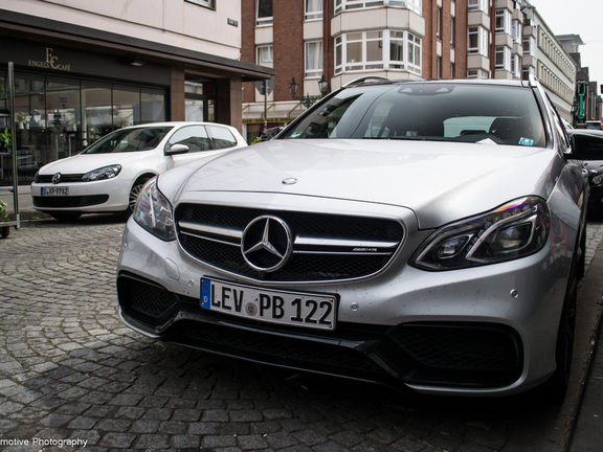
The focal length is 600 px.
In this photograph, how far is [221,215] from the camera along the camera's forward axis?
8.23 ft

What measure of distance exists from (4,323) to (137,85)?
47.8ft

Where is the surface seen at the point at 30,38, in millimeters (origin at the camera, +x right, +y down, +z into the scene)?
(-6230, -4326, 13836)

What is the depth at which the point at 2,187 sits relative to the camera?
800 cm

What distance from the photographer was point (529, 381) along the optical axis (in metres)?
2.15

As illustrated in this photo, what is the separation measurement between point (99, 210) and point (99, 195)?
0.24 metres

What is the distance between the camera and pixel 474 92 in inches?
151

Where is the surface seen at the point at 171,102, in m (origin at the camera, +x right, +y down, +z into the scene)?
(-3.96, -3.77, 18.21)

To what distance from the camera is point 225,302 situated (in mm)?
2374

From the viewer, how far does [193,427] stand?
7.52 feet

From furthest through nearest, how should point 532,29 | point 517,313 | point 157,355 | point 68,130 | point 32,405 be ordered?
point 532,29 > point 68,130 > point 157,355 > point 32,405 > point 517,313

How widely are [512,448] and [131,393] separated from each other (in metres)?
1.56

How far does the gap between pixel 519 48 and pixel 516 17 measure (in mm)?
2880

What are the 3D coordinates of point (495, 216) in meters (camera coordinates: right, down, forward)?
(0.71, -0.04, 2.20)

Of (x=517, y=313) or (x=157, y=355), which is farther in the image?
(x=157, y=355)

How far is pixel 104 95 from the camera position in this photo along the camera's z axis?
16204mm

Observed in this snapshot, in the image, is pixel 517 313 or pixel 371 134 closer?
pixel 517 313

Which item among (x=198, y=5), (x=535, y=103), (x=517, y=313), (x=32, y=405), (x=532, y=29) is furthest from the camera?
(x=532, y=29)

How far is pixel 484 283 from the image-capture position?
6.84ft

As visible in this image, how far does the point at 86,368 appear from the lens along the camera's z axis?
2.89m

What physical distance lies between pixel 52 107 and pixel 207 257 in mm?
13973

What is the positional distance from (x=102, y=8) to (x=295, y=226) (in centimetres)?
1508

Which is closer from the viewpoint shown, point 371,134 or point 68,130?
point 371,134
